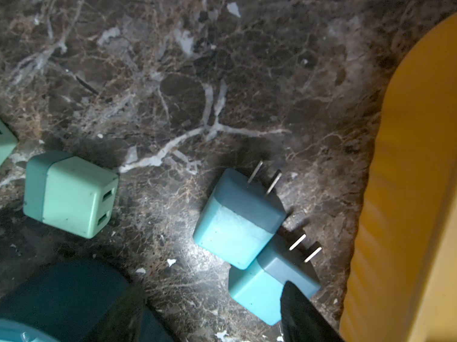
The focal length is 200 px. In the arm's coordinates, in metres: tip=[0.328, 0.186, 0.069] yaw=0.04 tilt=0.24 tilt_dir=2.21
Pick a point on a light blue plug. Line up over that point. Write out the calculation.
Light blue plug: pixel (242, 218)
Where the gripper would land: (218, 245)
Gap right in the picture ≈ 0.014 m
Gap up in the picture ≈ 0.018 m
Picture right, in the arm's axes = (cos(yaw), sin(yaw)) = (cos(0.04), sin(0.04)) = (0.999, 0.040)
Picture up, in the arm's axes = (-sin(yaw), cos(yaw)) = (-0.040, 0.999)
Move = gap right · picture right + gap up · picture up = 0.014 · (0.999, 0.040) + 0.018 · (-0.040, 0.999) = (0.013, 0.019) m
Target = tip + move = (0.328, 0.186) + (0.013, 0.019) = (0.341, 0.205) m
Distance to move = √(0.013² + 0.019²) = 0.023 m
Lined up before moving (within 0.02 m)? 0.023 ≥ 0.02, so no
